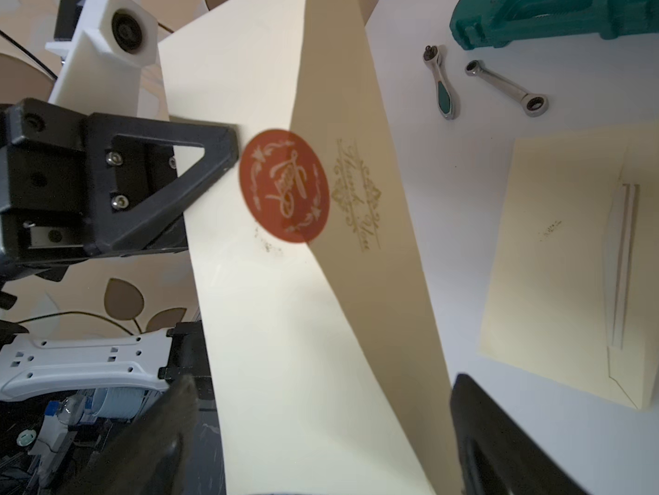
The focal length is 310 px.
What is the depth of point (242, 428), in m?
0.142
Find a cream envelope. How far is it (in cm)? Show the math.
Location: (545, 332)
Edge pixels: (565, 384), (611, 127)
Span in pixels = √((611 − 565)² + (384 − 127)²) = 261 px
True span ≈ 21.3 cm
Distance from the camera = focal length × true span ÷ span in pixels = 310 × 21.3 ÷ 261 = 25.3 cm
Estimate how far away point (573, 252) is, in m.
0.267
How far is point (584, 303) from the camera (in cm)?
25.0
